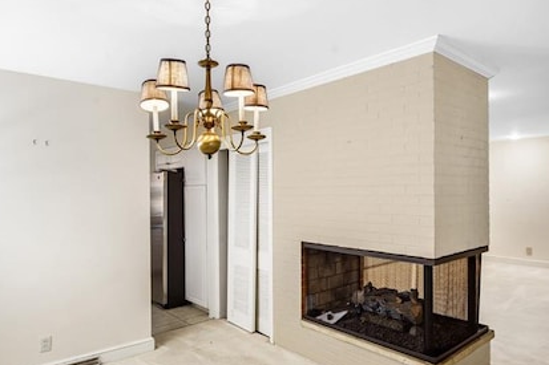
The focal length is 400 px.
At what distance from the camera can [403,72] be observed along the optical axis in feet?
9.37

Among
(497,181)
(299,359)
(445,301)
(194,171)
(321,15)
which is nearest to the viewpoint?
(321,15)

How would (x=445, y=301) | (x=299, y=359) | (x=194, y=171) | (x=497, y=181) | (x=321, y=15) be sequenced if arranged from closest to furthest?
(x=321, y=15) → (x=445, y=301) → (x=299, y=359) → (x=194, y=171) → (x=497, y=181)

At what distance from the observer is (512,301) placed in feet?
16.9

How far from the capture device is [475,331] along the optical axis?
3009 millimetres

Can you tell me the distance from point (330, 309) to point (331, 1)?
8.10 ft

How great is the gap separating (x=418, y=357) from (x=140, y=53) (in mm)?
2896

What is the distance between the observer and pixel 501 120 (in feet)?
18.6

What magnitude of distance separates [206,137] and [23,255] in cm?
238

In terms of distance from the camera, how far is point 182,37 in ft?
8.76

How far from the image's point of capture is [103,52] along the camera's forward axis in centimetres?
292

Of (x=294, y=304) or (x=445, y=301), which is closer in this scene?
(x=445, y=301)

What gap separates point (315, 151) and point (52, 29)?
208 centimetres

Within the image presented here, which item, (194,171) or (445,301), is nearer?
(445,301)

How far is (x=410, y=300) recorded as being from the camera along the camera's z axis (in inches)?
120

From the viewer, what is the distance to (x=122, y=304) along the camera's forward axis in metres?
3.70

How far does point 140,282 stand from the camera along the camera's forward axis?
12.6 feet

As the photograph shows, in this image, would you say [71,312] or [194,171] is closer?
[71,312]

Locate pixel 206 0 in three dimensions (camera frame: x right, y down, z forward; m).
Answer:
(-0.34, -0.93, 2.11)

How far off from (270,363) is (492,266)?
5.87 metres

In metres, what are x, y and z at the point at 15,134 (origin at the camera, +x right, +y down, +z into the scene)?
(-2.06, -0.37, 3.24)

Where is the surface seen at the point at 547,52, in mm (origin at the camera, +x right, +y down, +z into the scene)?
(2030, -960, 2971)

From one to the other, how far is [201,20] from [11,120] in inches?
74.8
